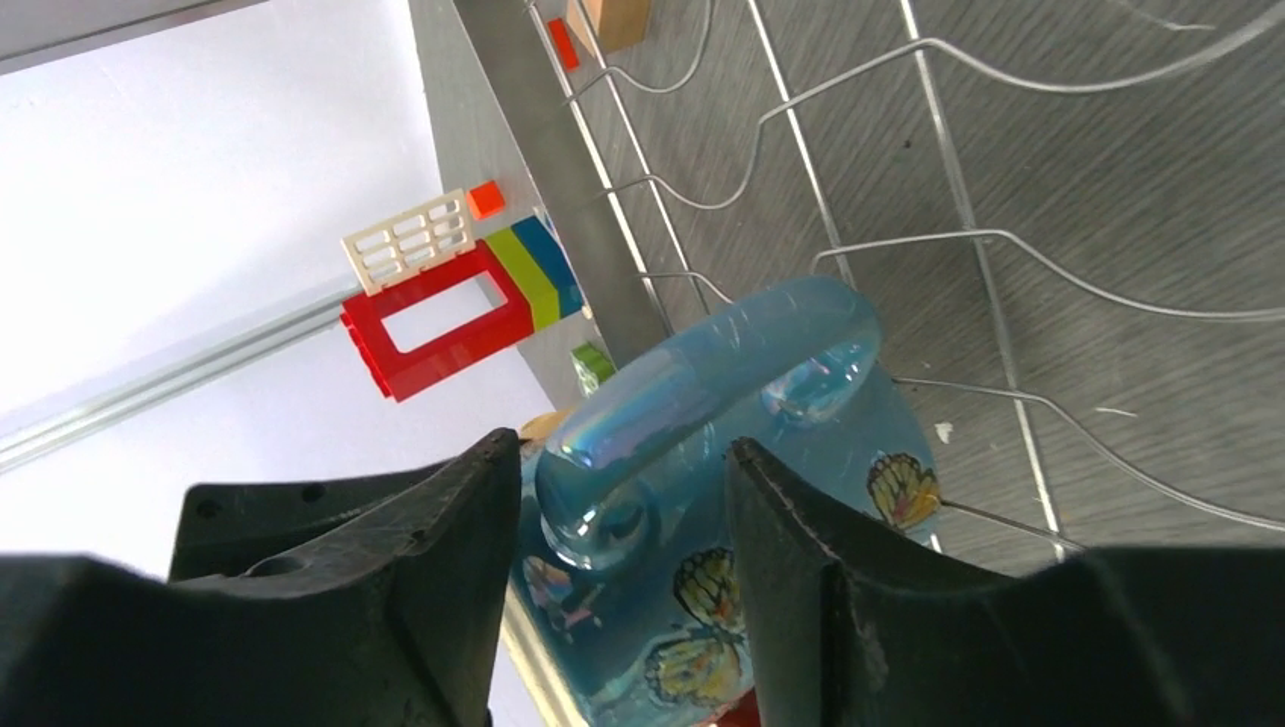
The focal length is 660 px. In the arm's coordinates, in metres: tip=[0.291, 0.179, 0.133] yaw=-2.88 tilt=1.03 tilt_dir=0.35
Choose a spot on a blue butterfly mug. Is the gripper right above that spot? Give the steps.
Blue butterfly mug: at (769, 374)
Spot straight below the gripper: (988, 252)
Error right in the image: about 0.011 m, after correcting for the viewing angle (in raw pixels, the point is left of the landing spot)
Error up in the image: about 0.022 m, after correcting for the viewing angle (in raw pixels, the point is below the landing spot)
Image right, in the arm's axes = (cos(yaw), sin(yaw)) = (cos(-2.88), sin(-2.88)) = (-0.966, -0.259)
Image up, in the arm's axes = (-sin(yaw), cos(yaw)) = (0.259, -0.966)
Move = error right * image right + error up * image up = 0.011 * (-0.966, -0.259) + 0.022 * (0.259, -0.966) = (-0.005, -0.024) m
Target = tip + move = (0.291, 0.179) + (-0.005, -0.024) = (0.286, 0.155) m
Length of the move = sqrt((-0.005)^2 + (-0.024)^2) = 0.025 m
Lined up (within 0.02 m)? 0.025 >= 0.02, so no
